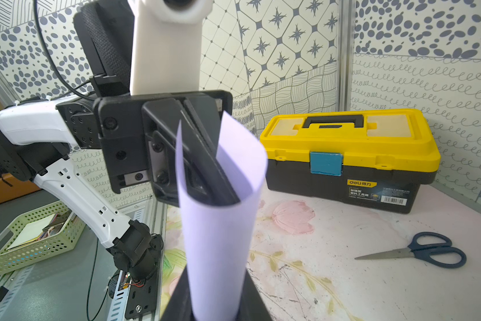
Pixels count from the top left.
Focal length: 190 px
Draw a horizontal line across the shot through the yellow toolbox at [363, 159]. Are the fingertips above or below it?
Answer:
below
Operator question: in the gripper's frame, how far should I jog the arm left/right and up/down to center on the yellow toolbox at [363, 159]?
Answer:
right: 31.5 centimetres, then down: 9.3 centimetres
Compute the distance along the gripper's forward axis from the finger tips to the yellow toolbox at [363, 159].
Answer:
30.4 centimetres
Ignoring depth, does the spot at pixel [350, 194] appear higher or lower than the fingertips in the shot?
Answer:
higher
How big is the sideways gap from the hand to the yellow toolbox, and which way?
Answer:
right: 31.5 centimetres
